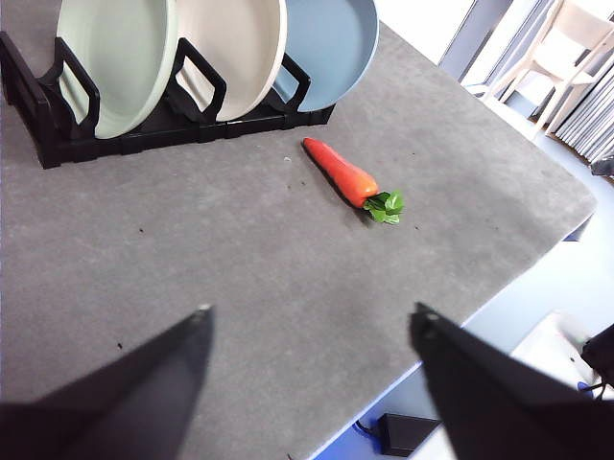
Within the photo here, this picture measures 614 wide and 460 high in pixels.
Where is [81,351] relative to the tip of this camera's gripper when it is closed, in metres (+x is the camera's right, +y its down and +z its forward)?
(-0.177, 0.065, 0.200)

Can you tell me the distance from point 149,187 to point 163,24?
161mm

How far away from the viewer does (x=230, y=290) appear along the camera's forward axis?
16.33 inches

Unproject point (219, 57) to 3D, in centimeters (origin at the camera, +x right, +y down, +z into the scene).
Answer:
(-11.9, -21.8, 54.7)

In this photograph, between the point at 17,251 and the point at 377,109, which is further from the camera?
the point at 377,109

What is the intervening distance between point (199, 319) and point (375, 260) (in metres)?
0.413

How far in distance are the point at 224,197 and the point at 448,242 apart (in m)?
0.308

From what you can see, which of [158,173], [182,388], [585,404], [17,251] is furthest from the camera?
[158,173]

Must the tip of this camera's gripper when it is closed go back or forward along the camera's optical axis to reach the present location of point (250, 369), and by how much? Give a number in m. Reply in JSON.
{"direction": "forward", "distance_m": 0.239}

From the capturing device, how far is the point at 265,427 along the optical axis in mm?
345

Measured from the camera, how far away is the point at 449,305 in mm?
514

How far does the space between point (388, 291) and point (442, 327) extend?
0.386 meters

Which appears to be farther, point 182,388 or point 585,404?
point 182,388

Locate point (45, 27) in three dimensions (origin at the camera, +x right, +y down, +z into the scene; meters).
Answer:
(-0.362, -0.275, 0.588)

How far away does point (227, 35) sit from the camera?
537mm

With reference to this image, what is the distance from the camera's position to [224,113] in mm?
528

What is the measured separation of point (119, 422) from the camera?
80 mm

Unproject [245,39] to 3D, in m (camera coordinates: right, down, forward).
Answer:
(-0.082, -0.227, 0.520)

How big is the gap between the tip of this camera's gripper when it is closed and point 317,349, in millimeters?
288

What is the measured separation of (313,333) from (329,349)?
2.2cm

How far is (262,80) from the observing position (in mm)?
493

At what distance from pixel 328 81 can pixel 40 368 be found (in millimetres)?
490

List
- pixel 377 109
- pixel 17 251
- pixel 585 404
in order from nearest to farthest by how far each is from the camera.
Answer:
pixel 585 404, pixel 17 251, pixel 377 109

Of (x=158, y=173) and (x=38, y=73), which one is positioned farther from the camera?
(x=38, y=73)

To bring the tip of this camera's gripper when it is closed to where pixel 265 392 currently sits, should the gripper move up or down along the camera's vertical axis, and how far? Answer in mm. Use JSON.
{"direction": "down", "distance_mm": 108}

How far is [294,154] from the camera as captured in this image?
60.0 cm

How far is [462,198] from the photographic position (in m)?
0.685
